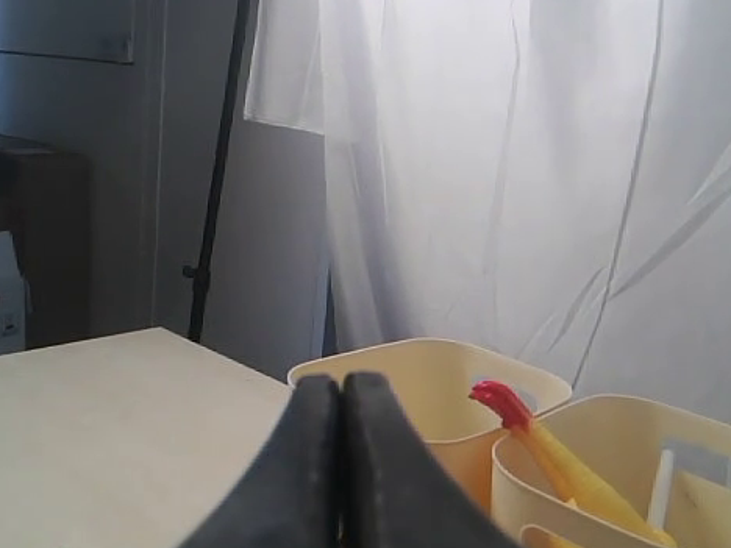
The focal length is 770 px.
| more remote of the spot at 264,456 and the spot at 2,409 | The spot at 2,409. |
| the spot at 430,114 range from camera | 1045mm. |
| sensor-to-spot at 180,44 distance | 1682mm. |
| Euclidean distance the spot at 2,409 to the spot at 5,514 | 222mm. |
| the spot at 181,58 camera depth | 1683mm. |
| viewer distance to the spot at 413,466 | 89mm. |
| the spot at 5,514 camera distance | 668mm. |
